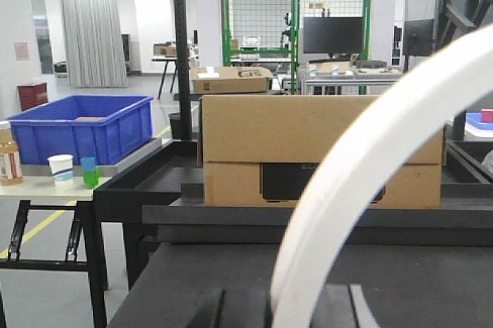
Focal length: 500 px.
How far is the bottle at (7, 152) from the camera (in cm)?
139.1
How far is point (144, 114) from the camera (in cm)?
171.2
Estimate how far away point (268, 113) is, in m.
0.929
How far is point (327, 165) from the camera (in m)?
0.083
